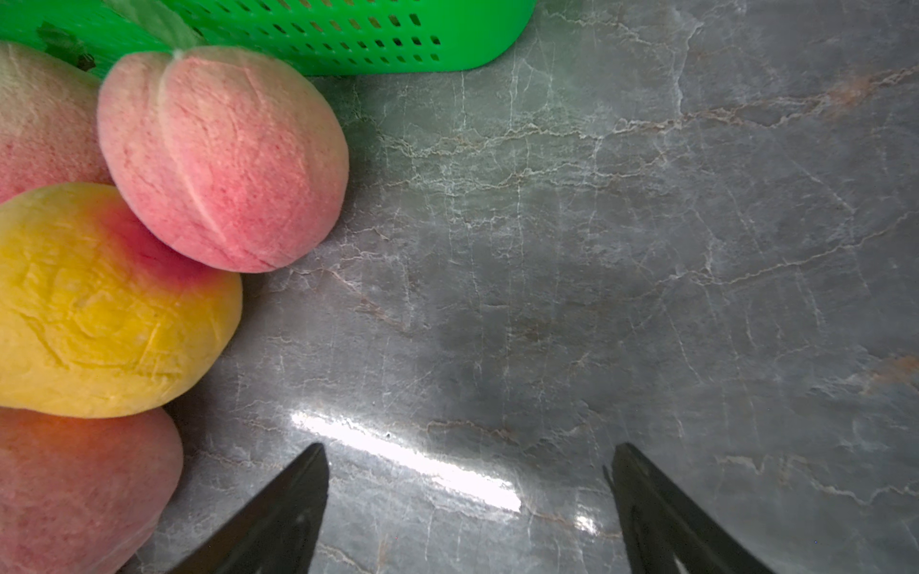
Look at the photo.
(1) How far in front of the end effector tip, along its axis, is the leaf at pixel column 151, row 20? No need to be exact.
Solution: 57mm.
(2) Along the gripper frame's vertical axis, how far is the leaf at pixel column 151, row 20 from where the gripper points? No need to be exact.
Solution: 110mm up.
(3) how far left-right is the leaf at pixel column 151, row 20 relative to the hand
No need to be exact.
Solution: 96mm left.
